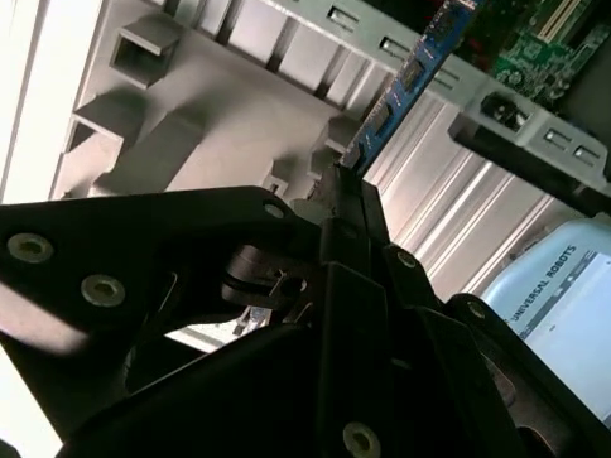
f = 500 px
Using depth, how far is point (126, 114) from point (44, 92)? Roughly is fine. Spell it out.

seven centimetres

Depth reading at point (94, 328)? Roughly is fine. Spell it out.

seven centimetres

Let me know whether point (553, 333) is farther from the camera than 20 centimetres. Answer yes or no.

yes

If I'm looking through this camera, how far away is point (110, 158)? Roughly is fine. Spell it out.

forty centimetres

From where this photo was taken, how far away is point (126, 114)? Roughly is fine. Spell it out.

thirty-seven centimetres

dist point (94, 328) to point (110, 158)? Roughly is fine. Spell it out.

thirty-six centimetres

